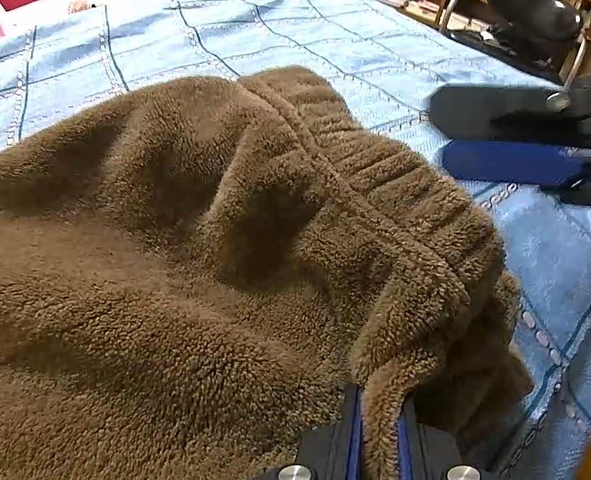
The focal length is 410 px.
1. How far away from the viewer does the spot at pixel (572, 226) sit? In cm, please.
29.6 cm
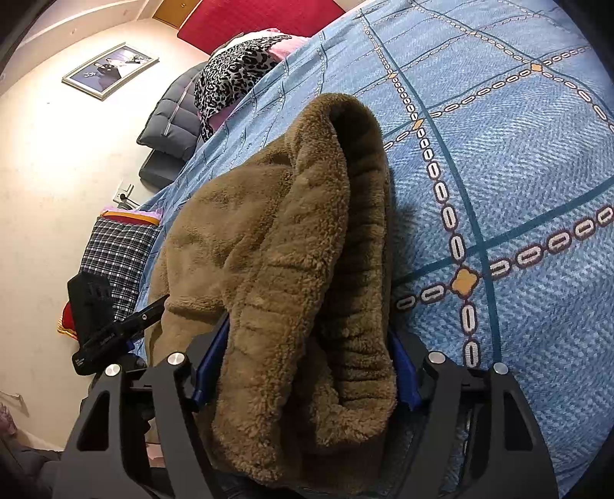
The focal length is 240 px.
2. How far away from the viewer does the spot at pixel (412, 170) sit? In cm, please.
13.5 cm
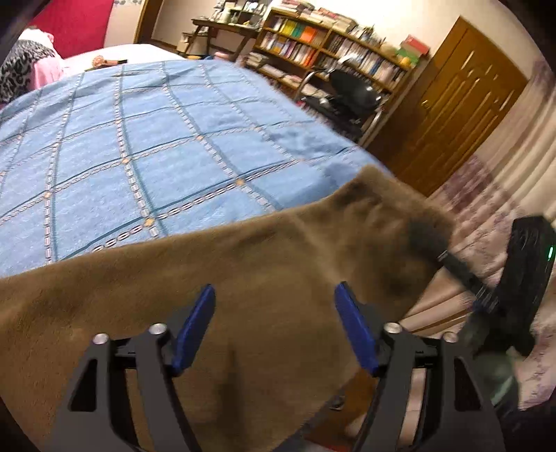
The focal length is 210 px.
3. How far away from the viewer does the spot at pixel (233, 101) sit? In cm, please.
44.4 cm
